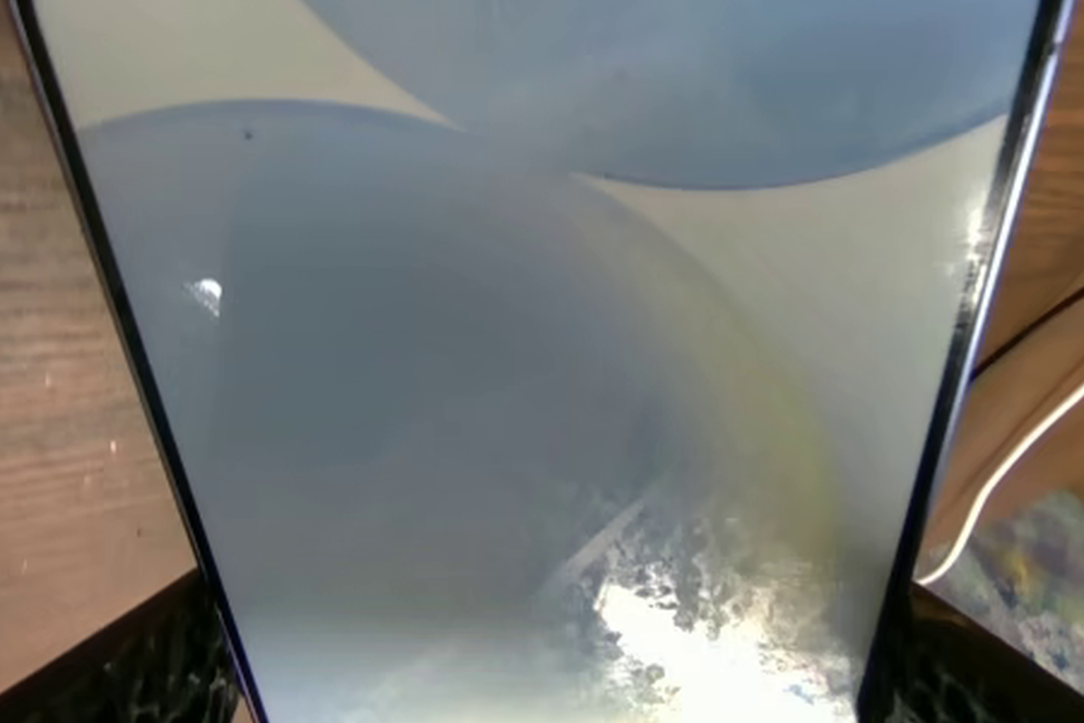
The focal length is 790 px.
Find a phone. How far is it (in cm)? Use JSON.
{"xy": [548, 169], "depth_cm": 6.0}
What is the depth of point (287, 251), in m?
0.065
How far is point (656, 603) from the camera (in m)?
0.084
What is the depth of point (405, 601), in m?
0.085
